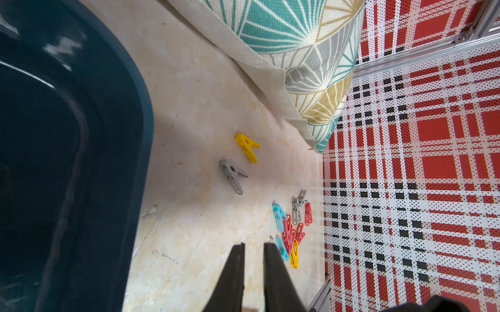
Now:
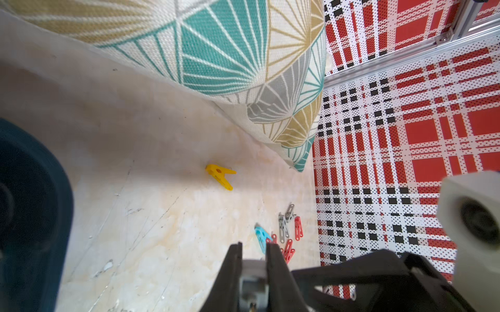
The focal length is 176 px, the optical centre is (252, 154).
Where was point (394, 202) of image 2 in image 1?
[402, 197]
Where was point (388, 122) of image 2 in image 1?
[400, 119]
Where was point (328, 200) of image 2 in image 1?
[334, 193]
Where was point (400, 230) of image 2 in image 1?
[405, 224]
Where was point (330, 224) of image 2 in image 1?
[336, 216]
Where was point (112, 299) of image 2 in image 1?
[155, 242]
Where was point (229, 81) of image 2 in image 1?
[283, 37]
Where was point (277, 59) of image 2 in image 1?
[329, 20]
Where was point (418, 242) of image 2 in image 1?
[423, 237]
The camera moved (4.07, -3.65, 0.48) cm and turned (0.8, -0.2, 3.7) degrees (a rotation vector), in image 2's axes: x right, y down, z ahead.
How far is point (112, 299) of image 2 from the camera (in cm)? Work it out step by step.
In image 1: (155, 242)
Lens distortion: small, but non-square pixels can throw off triangulation
Depth by eye ≈ 15.3 cm
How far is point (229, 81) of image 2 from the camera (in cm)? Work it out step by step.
In image 1: (283, 37)
Lens distortion: small, but non-square pixels can throw off triangulation
Depth by eye ≈ 14.9 cm
